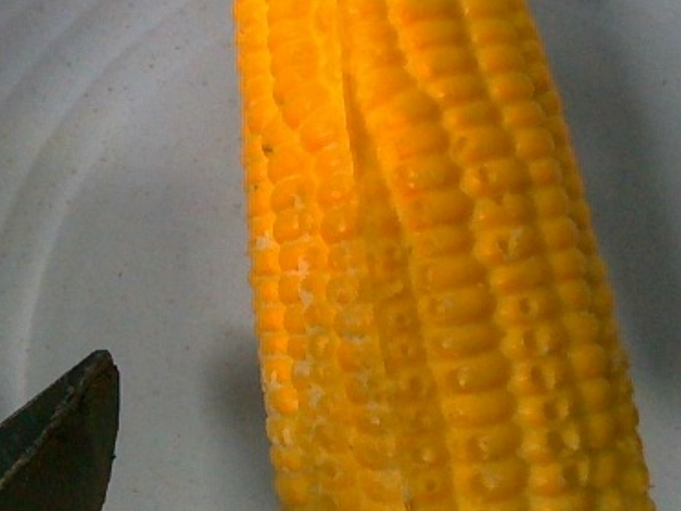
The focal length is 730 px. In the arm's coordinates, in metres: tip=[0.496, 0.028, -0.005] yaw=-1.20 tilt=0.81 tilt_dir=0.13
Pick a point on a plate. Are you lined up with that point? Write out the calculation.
Plate: at (4, 108)
Going straight down, the gripper lands at: (414, 368)
Offset right in the picture ~ -0.060 m
Offset up in the picture ~ 0.038 m
Picture right, in the arm's axes = (cos(yaw), sin(yaw)) = (cos(-1.20), sin(-1.20)) = (0.362, -0.932)
Picture up, in the arm's axes = (-sin(yaw), cos(yaw)) = (0.932, 0.362)
Move = offset right * picture right + offset up * picture up = -0.060 * (0.362, -0.932) + 0.038 * (0.932, 0.362) = (0.014, 0.070) m
Target = tip + move = (0.496, 0.028) + (0.014, 0.070) = (0.510, 0.098) m
Length of the move = sqrt(0.014**2 + 0.070**2) = 0.071 m
Lined up (within 0.02 m)? 0.071 >= 0.02, so no
